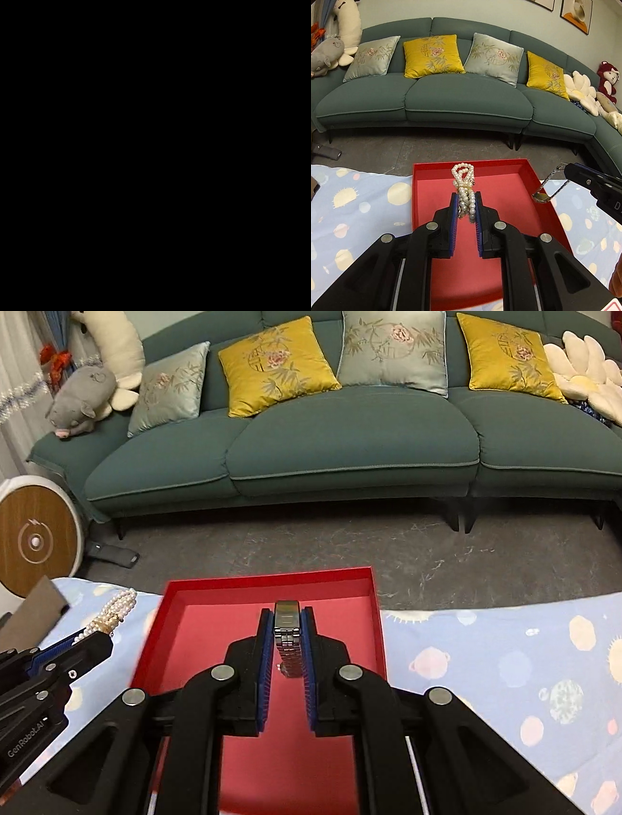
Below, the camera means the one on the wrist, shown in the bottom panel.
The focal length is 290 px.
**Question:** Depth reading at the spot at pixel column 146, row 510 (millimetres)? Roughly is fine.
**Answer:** About 953mm.

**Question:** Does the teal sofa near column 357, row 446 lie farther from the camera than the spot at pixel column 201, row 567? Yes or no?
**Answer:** No.

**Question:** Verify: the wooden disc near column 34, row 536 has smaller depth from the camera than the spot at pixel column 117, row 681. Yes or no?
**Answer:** No.

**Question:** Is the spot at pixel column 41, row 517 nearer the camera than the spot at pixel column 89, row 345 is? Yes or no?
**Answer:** Yes.

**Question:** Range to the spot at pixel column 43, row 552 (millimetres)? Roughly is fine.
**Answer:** About 775mm.

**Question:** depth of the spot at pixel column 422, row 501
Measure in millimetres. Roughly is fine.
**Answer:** About 1036mm.

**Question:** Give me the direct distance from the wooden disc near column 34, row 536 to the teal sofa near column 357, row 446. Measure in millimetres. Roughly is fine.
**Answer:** About 1182mm.

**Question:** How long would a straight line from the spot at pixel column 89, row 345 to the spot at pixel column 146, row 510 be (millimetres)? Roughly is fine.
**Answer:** About 1379mm.

